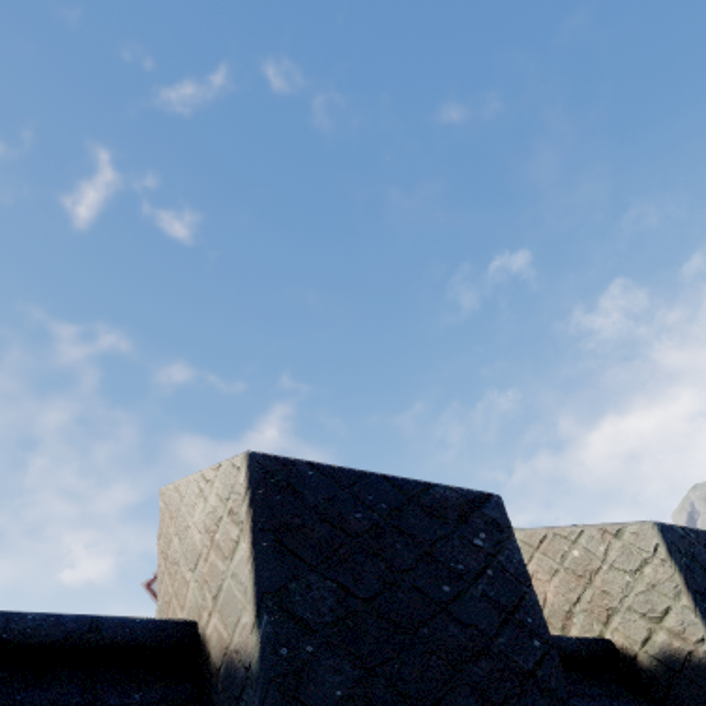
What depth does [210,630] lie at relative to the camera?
2.11 metres

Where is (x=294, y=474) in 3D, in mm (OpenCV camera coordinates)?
(-234, 500, 2303)

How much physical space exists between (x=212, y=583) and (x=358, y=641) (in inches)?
24.9

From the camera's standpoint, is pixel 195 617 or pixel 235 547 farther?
pixel 195 617

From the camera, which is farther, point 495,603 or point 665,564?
point 665,564

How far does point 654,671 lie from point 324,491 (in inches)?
89.1

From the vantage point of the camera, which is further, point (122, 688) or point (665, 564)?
point (665, 564)

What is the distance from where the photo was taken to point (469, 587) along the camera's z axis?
238cm

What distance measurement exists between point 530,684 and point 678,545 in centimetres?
164

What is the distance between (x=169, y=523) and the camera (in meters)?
2.93

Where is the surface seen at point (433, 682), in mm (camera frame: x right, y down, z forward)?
(282, 1174, 1995)

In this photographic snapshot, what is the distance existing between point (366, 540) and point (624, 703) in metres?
1.92

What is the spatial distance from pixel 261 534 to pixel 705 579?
2.64 metres

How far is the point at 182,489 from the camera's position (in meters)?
2.86

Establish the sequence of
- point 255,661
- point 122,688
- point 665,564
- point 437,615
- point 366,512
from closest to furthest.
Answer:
point 255,661, point 122,688, point 437,615, point 366,512, point 665,564

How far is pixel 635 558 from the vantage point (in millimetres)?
3468

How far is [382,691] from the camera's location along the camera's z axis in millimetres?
1869

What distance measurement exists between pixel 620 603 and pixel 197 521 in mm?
2521

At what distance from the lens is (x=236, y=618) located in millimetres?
1926

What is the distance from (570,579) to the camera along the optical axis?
149 inches

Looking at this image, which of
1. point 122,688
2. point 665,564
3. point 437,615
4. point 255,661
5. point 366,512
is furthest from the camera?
point 665,564

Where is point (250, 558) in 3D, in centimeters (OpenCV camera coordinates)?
(-36, 73, 198)

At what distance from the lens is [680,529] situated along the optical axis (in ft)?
11.6
